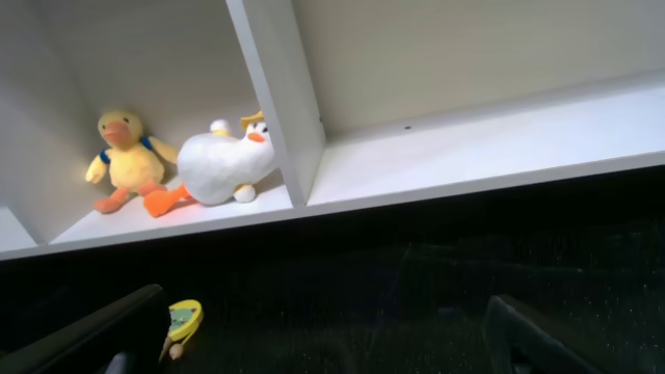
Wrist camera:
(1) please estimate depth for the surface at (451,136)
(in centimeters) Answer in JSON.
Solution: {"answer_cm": 38.6}
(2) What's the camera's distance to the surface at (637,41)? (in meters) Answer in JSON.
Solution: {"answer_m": 0.413}
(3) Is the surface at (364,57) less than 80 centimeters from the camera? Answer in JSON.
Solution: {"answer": true}
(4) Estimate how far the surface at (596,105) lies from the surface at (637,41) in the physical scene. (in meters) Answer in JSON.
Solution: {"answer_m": 0.126}
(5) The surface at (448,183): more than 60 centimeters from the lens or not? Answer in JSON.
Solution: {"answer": false}
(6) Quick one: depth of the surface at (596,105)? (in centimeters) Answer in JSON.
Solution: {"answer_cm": 37.2}
